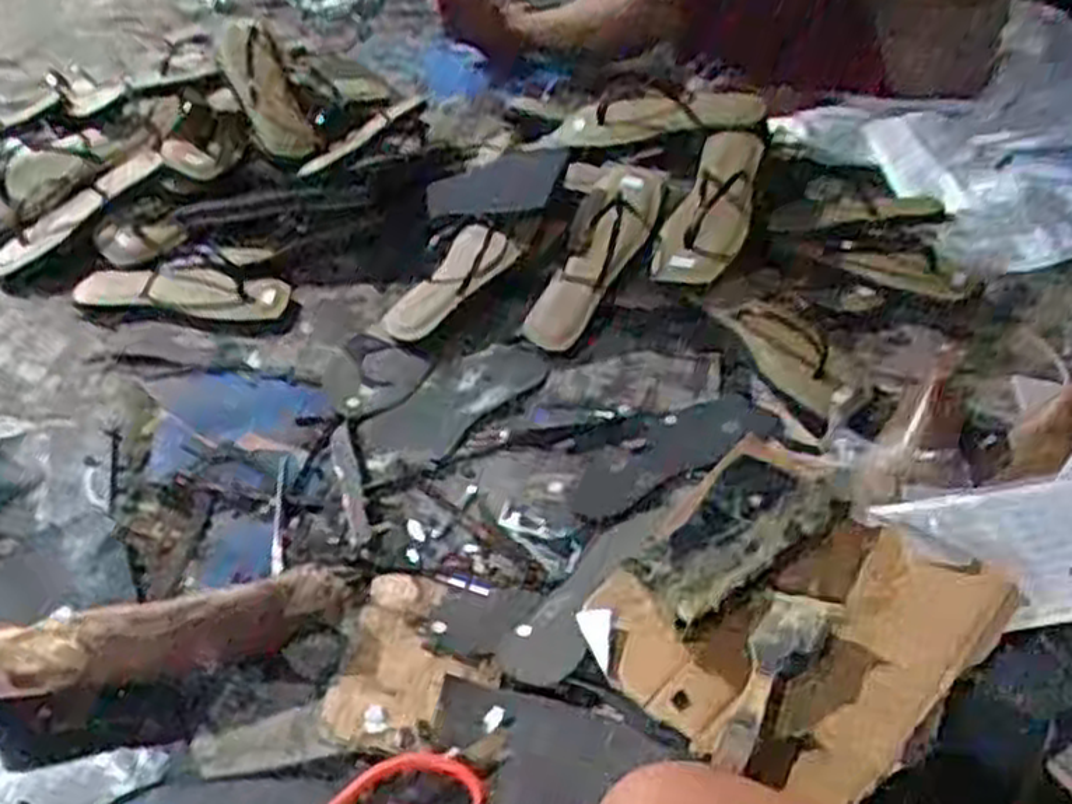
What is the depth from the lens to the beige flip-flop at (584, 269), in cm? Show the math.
Edge pixels: (639, 167), (551, 352)
Actual size across the line of sight ~ 21.6 cm
Size in pixels = sqrt((639 - 551)**2 + (352 - 167)**2) = 205 px
Focal length ~ 1080 px
Depth = focal length * actual size / size in pixels = 1080 * 21.6 / 205 = 113.8 cm
